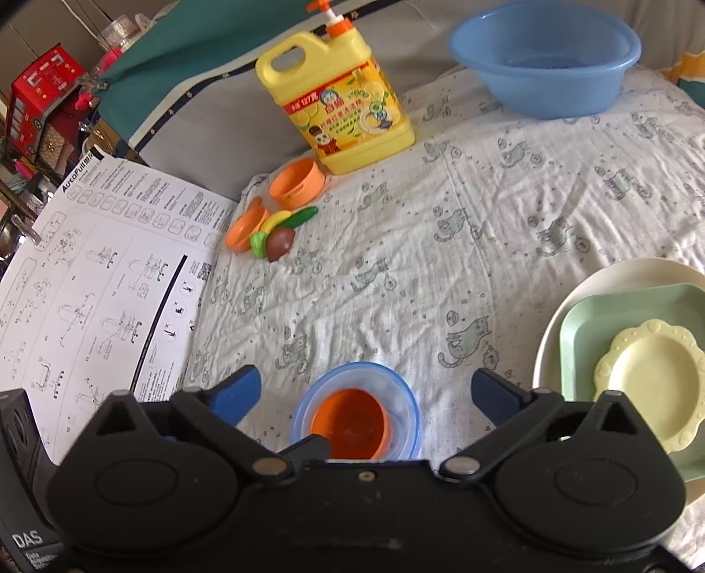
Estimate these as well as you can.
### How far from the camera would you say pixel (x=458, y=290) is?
Around 28.7 centimeters.

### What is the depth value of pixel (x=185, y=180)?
Its depth is about 71.0 centimeters.

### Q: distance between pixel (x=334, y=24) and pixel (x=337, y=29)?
Roughly 0.9 centimeters in a straight line.

